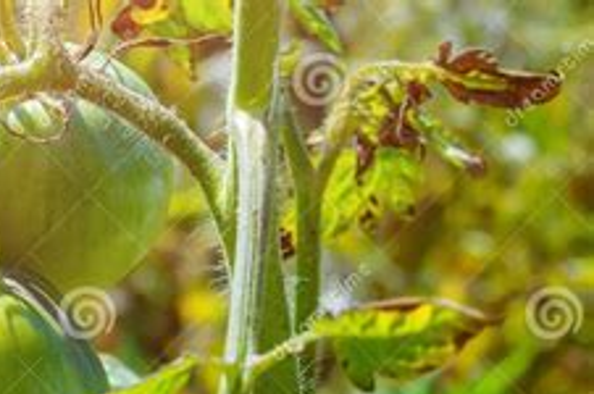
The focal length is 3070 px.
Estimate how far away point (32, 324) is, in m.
0.660
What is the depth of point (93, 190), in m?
0.700
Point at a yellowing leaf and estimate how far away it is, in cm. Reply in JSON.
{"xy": [398, 337], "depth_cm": 56.7}
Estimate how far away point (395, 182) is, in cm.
71.4
